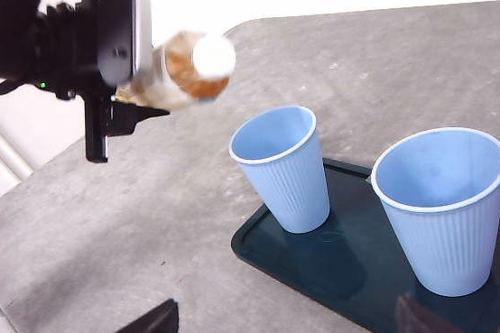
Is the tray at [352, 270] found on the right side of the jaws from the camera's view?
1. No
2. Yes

2

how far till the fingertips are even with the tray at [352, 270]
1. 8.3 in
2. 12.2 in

1

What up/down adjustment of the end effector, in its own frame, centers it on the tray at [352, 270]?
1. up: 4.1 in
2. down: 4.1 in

2

